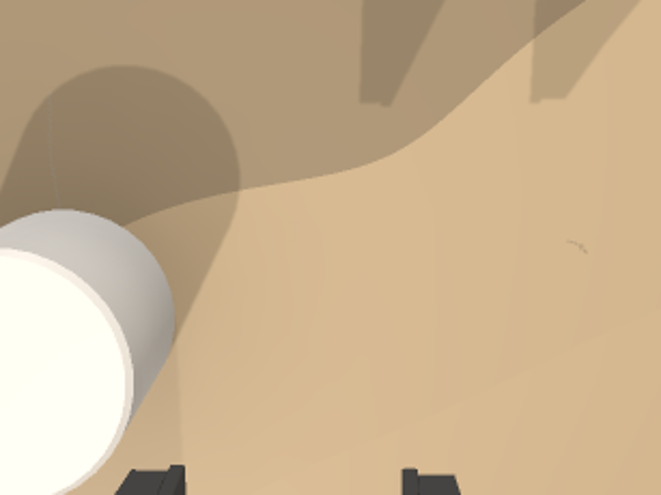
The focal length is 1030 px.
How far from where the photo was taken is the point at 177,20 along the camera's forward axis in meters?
0.198

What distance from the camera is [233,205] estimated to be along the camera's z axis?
0.670ft

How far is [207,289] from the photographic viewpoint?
20.7 centimetres

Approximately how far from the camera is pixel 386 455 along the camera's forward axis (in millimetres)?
213

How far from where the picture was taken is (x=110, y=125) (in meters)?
0.202
